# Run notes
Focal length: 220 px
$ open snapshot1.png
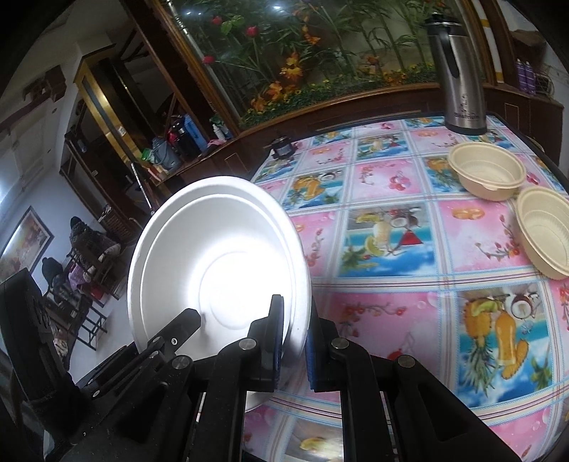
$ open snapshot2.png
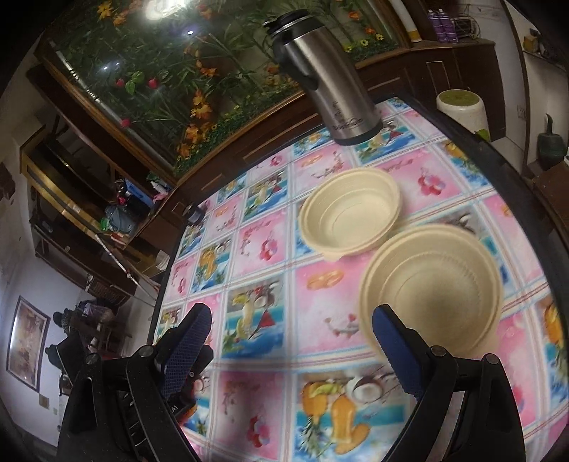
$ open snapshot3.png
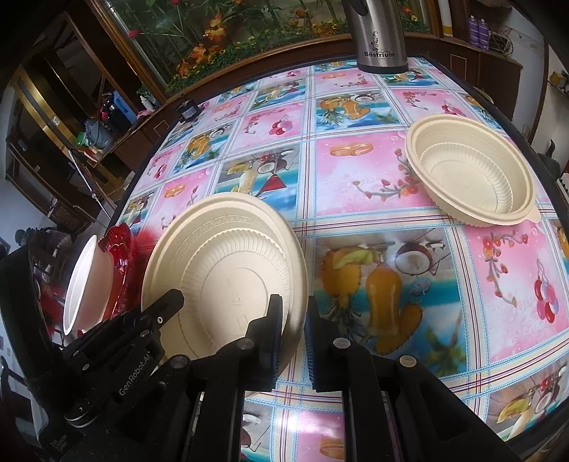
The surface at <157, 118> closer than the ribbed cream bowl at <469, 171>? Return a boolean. false
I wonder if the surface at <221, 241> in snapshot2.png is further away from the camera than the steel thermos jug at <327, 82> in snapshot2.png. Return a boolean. true
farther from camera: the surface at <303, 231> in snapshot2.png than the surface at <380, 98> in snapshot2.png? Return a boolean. false
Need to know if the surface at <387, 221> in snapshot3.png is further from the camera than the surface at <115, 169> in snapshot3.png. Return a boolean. false
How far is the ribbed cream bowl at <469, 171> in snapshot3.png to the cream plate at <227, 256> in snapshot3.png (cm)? 27.3
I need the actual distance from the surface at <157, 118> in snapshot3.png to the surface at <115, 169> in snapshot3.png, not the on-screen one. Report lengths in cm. 92.3
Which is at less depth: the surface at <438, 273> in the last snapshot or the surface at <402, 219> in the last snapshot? surface at <438, 273> in the last snapshot
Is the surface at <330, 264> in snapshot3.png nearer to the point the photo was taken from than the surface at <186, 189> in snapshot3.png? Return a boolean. true
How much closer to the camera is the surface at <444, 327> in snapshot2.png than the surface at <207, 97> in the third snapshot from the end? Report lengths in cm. 103.8
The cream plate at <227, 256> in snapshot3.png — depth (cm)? 17.7
